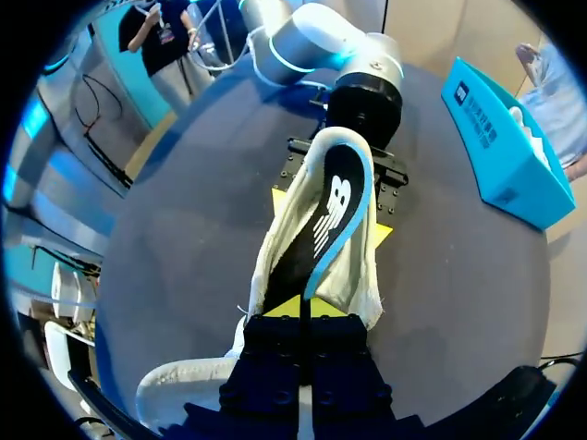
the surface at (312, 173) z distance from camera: 0.124 meters
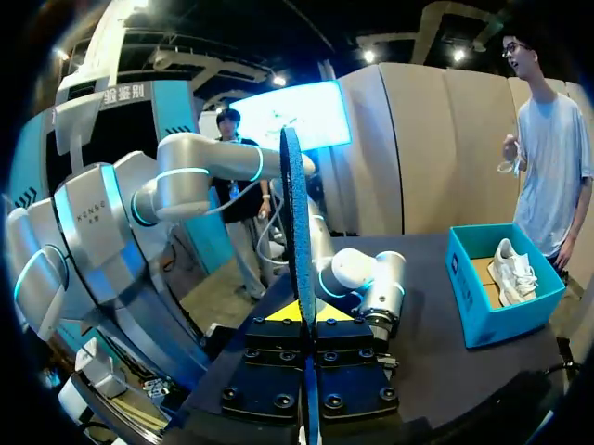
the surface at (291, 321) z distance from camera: 0.087 meters
